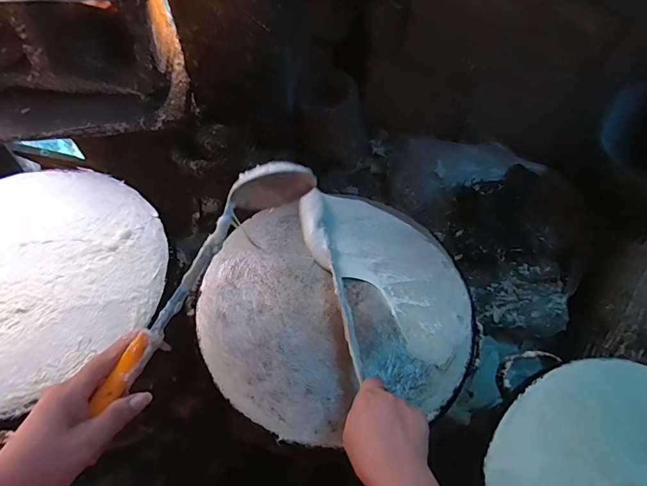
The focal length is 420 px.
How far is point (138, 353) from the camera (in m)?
0.38
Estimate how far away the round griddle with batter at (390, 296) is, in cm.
57.2
